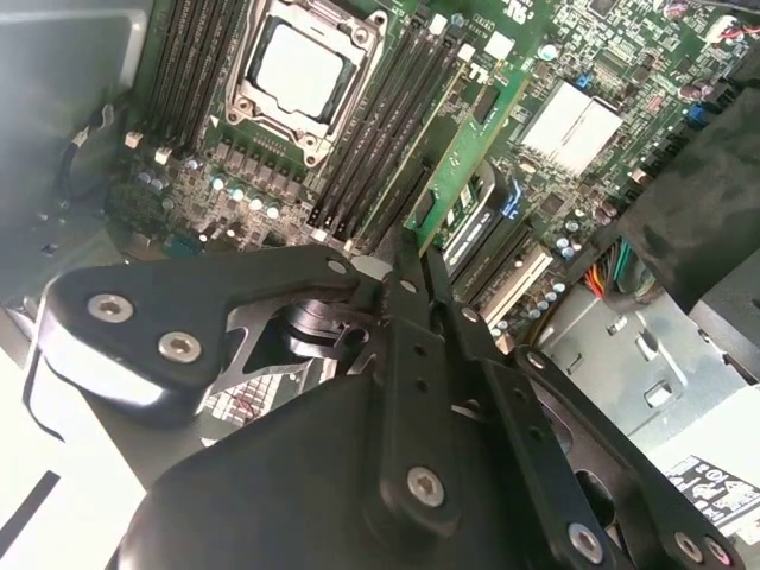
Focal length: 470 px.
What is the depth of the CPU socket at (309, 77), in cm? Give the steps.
Physical size: about 7.7 cm
Endpoints: (239, 55), (362, 94)
Size in pixels = sqrt((362 - 239)^2 + (94 - 55)^2) = 129 px
Depth = focal length * physical size / size in pixels = 470 * 7.7 / 129 = 28.1 cm
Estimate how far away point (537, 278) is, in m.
0.344
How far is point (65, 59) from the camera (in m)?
0.232
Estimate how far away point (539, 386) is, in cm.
11.6
